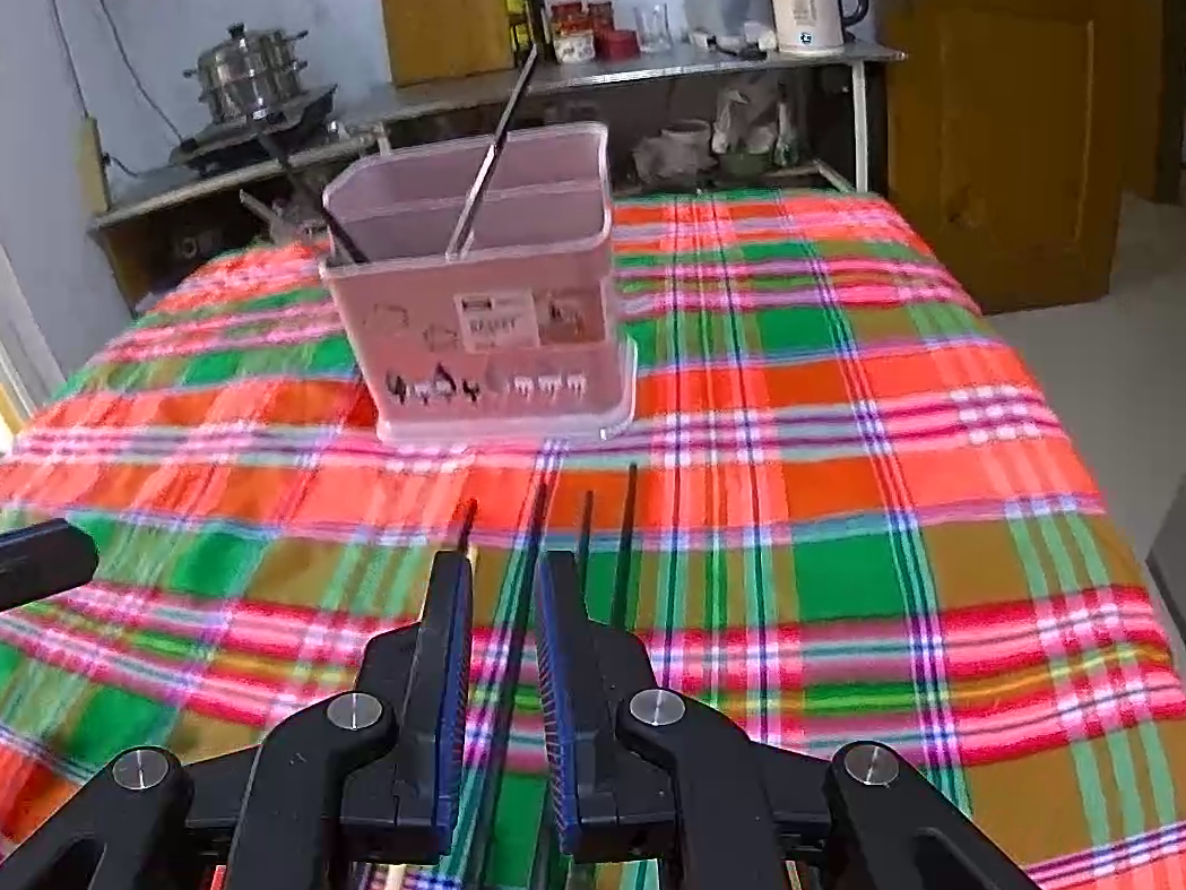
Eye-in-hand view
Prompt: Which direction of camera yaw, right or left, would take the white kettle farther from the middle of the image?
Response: left

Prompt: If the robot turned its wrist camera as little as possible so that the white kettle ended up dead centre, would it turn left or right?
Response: right

